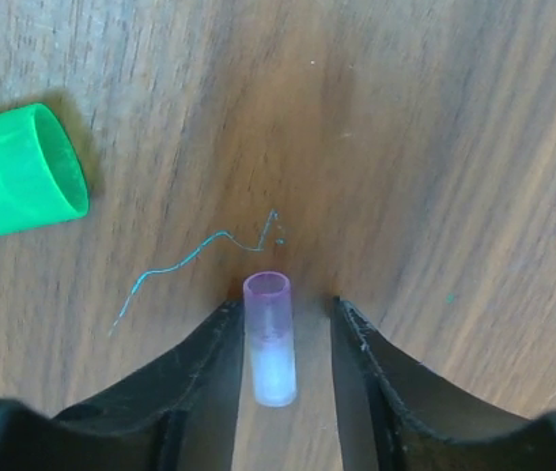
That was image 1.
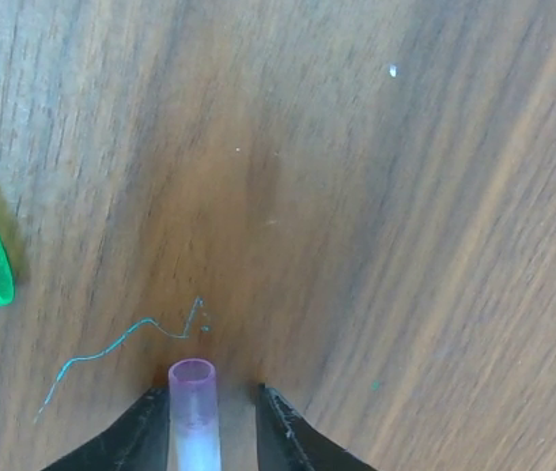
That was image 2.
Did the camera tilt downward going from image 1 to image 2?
no
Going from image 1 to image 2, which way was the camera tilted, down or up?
up
